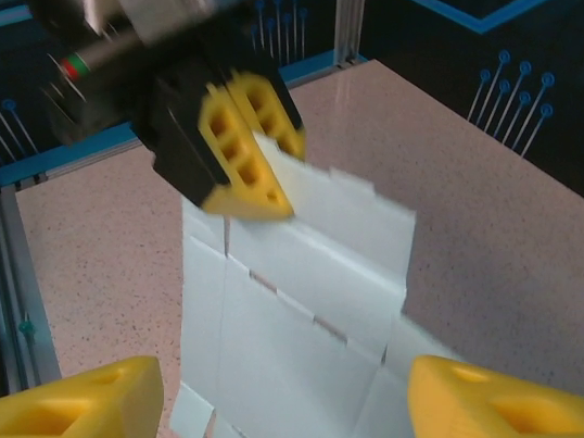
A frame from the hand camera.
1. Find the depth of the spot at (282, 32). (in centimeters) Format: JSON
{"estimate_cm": 82.3}
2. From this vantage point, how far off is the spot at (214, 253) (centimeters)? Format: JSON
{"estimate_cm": 24.0}
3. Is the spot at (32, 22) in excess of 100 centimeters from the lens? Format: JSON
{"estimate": false}
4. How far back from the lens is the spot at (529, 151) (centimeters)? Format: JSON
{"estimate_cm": 66.0}
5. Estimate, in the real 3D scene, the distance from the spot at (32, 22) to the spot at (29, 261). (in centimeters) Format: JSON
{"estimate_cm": 33.7}
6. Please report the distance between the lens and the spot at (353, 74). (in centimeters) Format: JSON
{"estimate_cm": 83.5}
